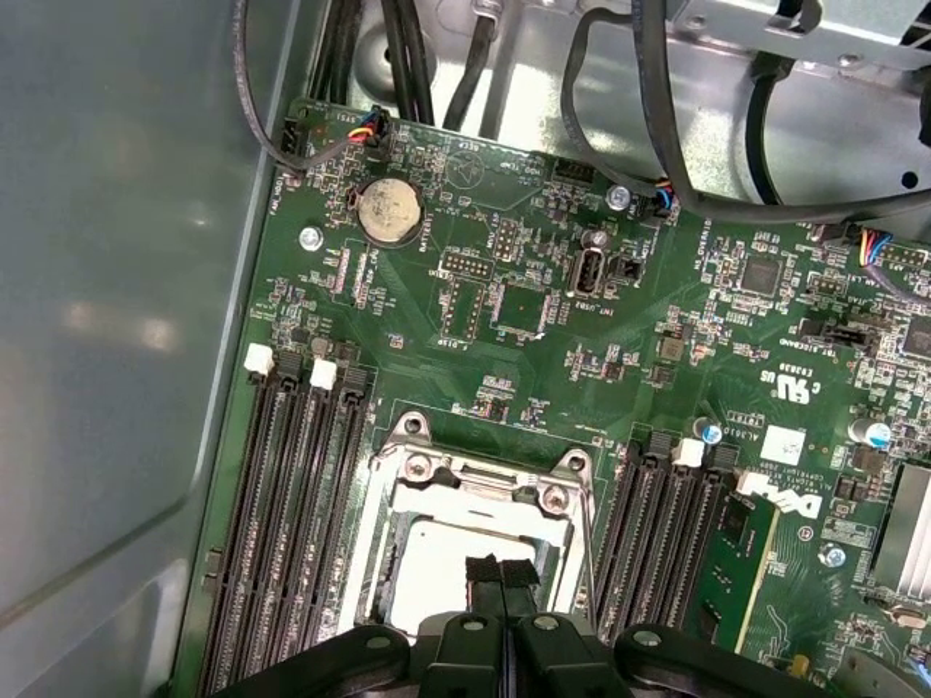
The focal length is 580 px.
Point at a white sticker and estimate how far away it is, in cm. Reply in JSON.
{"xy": [783, 444], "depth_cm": 19.2}
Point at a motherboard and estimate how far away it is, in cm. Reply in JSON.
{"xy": [505, 356], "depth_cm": 19.1}
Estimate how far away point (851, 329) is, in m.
0.18
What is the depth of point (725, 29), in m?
0.11
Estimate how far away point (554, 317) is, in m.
0.19
